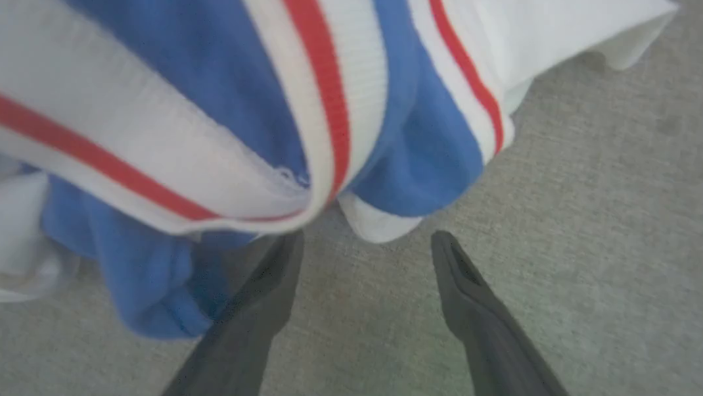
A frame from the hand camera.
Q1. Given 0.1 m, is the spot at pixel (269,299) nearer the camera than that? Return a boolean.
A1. true

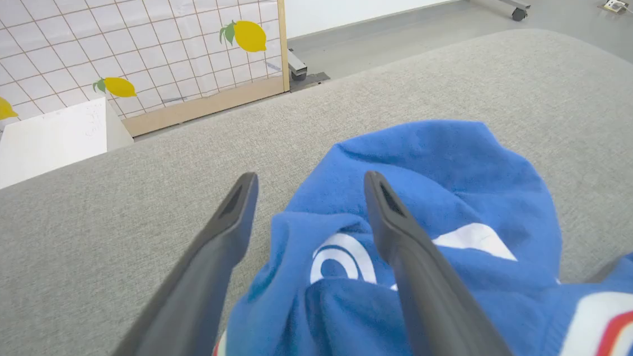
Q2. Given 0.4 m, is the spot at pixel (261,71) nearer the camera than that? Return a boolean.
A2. false

